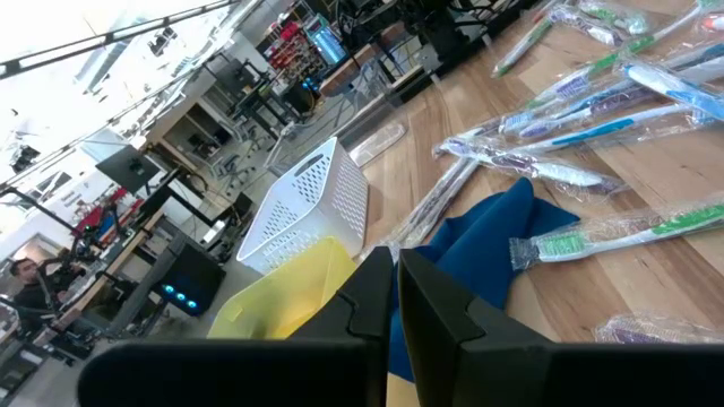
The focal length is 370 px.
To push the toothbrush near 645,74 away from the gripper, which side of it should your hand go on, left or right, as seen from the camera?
left
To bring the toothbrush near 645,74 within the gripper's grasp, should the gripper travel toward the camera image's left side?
no
